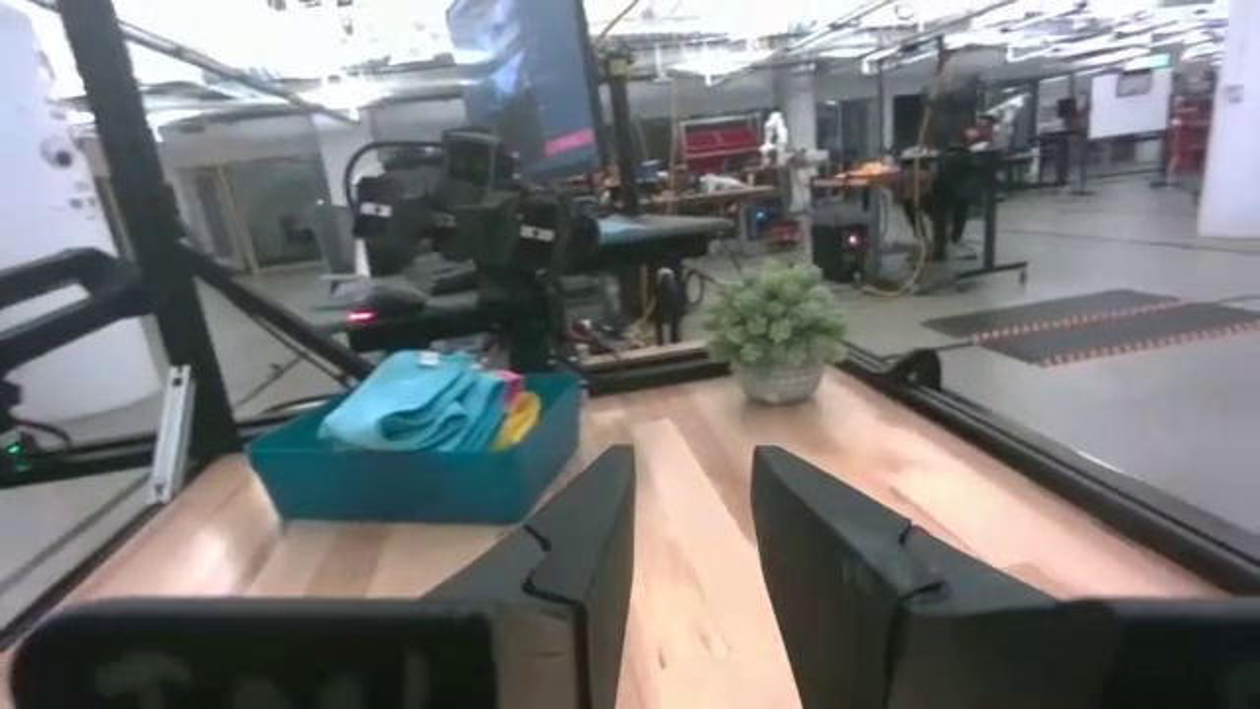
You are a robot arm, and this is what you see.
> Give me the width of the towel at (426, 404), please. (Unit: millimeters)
It measures about 125 mm.
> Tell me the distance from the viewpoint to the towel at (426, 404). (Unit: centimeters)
About 50.6 cm.
